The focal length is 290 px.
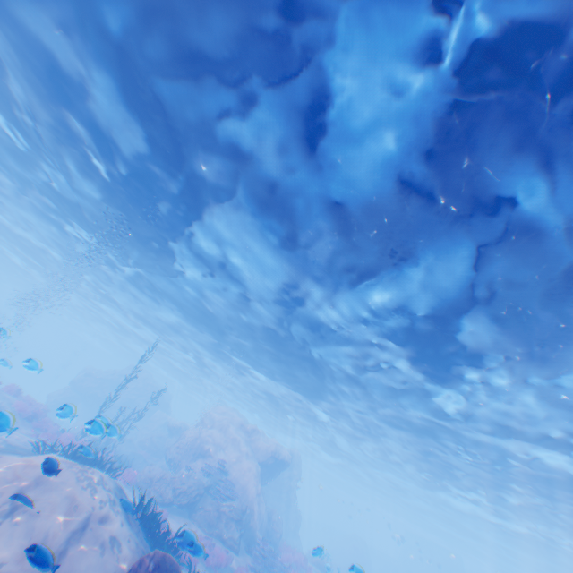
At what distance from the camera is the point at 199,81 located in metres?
8.23

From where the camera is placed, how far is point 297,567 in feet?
65.7

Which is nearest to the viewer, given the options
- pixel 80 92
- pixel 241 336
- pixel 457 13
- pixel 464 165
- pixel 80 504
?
pixel 457 13

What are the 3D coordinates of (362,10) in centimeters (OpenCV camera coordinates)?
(149, -546, 566)

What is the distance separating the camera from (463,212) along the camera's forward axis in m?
7.72

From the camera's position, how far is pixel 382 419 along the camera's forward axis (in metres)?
21.9

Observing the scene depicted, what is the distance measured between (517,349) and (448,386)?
474 cm

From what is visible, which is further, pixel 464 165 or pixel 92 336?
pixel 92 336

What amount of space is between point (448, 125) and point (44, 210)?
25.1 m

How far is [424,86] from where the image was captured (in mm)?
6109

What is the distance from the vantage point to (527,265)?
8.03 m

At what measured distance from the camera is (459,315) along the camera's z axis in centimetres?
1054

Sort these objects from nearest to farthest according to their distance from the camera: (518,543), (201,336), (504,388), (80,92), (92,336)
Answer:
1. (80,92)
2. (504,388)
3. (201,336)
4. (518,543)
5. (92,336)

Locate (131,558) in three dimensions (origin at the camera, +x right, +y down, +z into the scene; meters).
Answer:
(-4.09, 7.15, 7.54)

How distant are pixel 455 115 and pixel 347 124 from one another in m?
2.41

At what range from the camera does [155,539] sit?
9125mm

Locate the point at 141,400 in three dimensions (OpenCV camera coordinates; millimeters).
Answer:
(-18800, 14842, 37250)

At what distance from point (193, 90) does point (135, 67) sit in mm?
2086

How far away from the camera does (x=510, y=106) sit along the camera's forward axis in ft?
18.9

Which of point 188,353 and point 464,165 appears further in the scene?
point 188,353

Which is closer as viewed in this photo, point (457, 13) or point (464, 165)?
point (457, 13)

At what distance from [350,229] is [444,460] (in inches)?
897

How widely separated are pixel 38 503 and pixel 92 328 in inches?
2037
